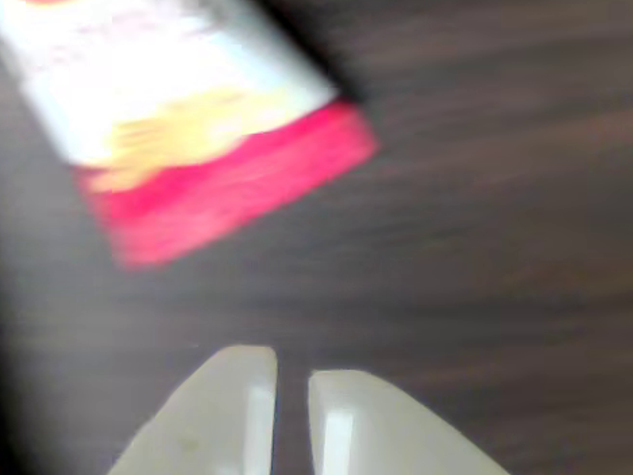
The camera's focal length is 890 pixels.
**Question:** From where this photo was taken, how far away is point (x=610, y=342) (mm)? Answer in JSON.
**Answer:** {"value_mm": 247}

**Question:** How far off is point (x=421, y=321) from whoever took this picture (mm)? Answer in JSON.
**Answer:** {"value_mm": 245}

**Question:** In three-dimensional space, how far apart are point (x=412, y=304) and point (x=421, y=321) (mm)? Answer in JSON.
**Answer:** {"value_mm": 6}

